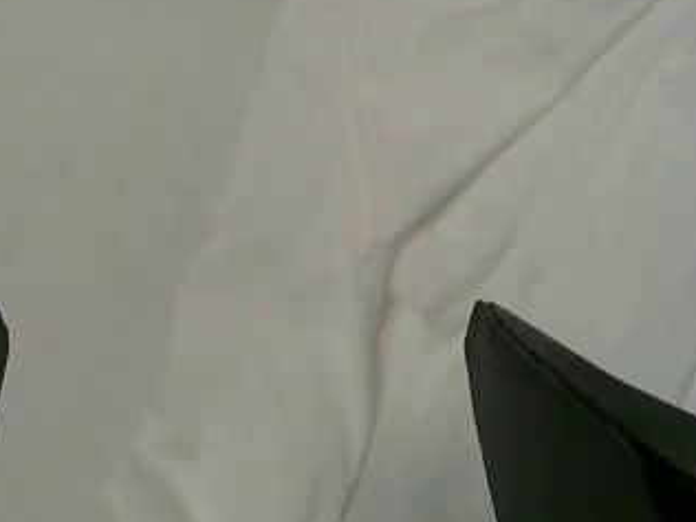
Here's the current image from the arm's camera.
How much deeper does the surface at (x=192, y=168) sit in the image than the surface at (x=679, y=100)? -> 82 millimeters farther.
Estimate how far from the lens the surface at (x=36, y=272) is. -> I'd say 490 millimeters.
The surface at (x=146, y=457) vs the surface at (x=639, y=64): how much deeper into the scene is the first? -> About 66 millimeters further away.
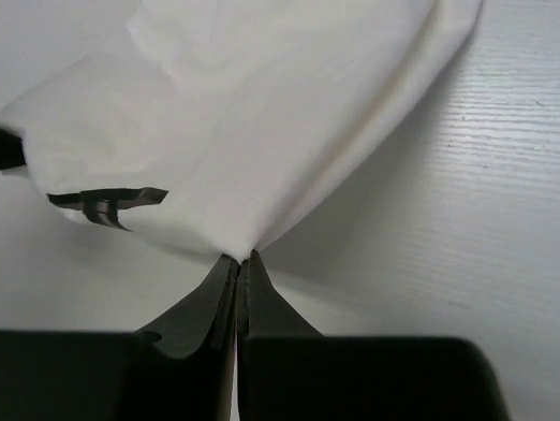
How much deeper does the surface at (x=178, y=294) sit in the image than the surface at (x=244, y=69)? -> 44 millimeters farther.
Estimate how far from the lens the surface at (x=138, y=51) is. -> I'd say 329 millimeters.
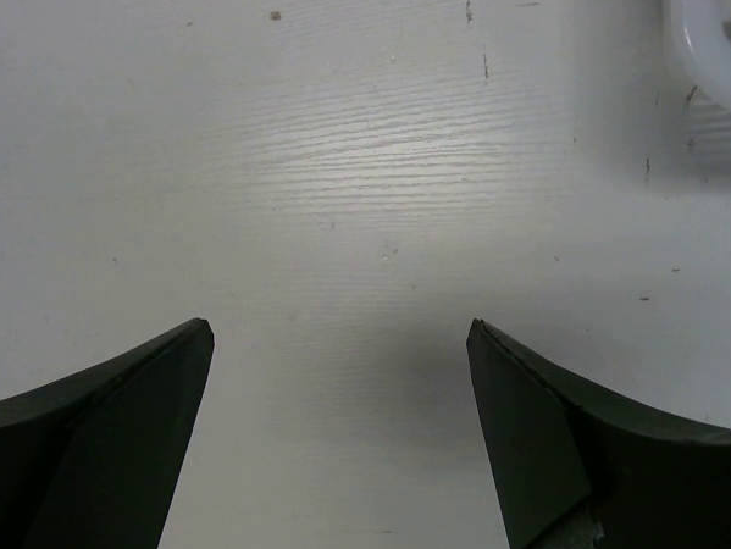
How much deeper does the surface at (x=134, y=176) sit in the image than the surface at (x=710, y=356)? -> 47 millimeters farther.
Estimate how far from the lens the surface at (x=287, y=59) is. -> I'd say 282 millimeters.
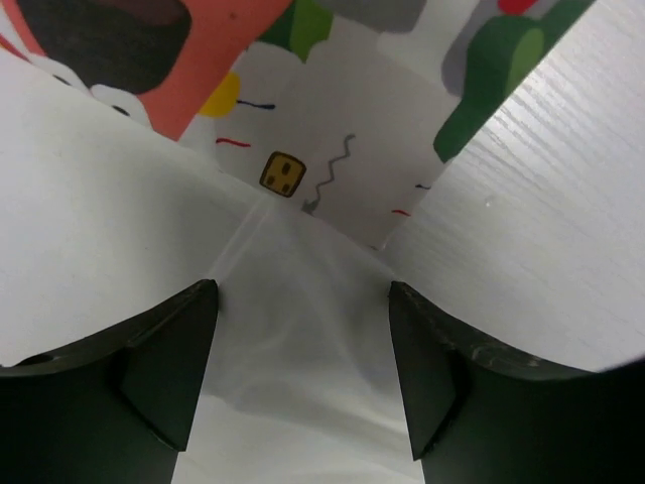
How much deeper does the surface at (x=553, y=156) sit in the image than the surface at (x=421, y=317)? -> 21 millimeters farther.
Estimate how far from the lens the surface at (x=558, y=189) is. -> I'd say 129 millimeters.
